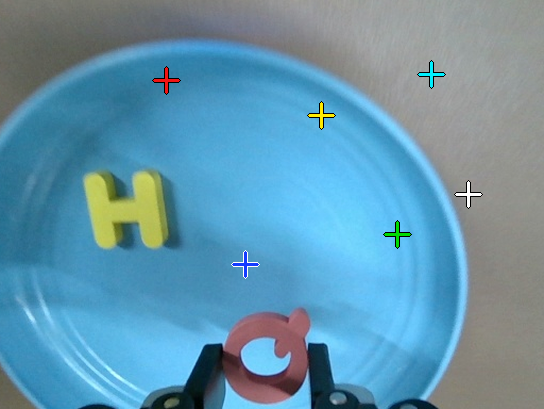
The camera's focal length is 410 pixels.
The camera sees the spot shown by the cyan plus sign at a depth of fifteen centimetres.
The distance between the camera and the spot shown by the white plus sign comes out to sixteen centimetres.
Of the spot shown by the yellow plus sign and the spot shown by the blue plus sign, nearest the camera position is the spot shown by the yellow plus sign.
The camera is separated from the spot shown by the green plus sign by sixteen centimetres.
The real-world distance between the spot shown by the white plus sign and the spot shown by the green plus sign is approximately three centimetres.
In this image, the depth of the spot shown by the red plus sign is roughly fifteen centimetres.
